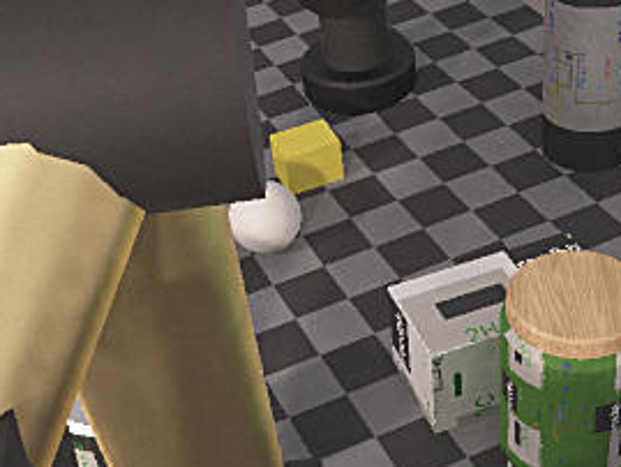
Between pixel (527,49) and the ball at (266,220), the one that lies farther from the camera is pixel (527,49).
The distance between the lens and the jar at (573,373) is 62.1 centimetres.
In camera coordinates, the block at (308,156) has a depth of 94.8 centimetres.
From where the picture was taken, pixel (17,364) is about 27.0 centimetres away.
Of the pair pixel (178,287) and pixel (525,107), the one farther out is pixel (525,107).
Checking pixel (617,128) against pixel (144,262), the farther from the camera turns out to be pixel (617,128).
The camera's distance to pixel (518,377) comes out to 64.9 centimetres.
Between the ball at (266,220) and the jar at (573,373), the distance is 31.8 centimetres.
